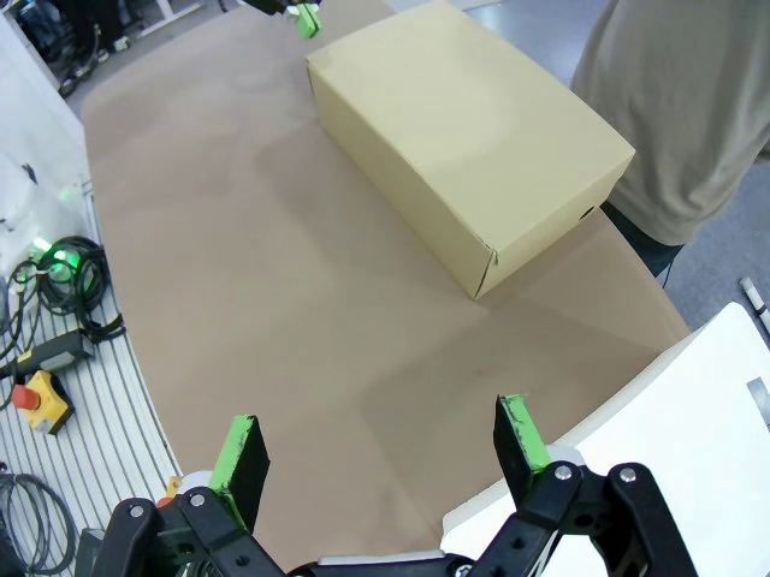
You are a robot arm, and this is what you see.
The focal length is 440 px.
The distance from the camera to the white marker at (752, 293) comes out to 1283 millimetres.
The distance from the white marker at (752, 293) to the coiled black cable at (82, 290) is 2089 millimetres.
